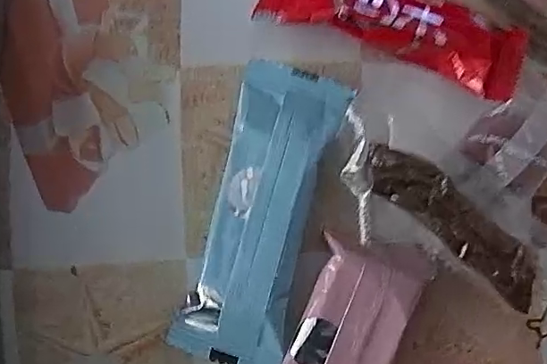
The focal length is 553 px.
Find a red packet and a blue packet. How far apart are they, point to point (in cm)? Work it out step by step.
Red packet: at (397, 22), depth ~ 17.2 cm
Blue packet: at (256, 212), depth ~ 16.7 cm
Offset in the image plane ~ 7.9 cm
Depth offset = 17.2 - 16.7 = 0.5 cm
Distance = sqrt(offset in the image plane**2 + depth offset**2) = sqrt(7.9**2 + 0.5**2) = 7.9 cm
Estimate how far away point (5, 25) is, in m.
0.164
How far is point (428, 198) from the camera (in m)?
0.168
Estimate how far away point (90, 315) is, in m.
0.169
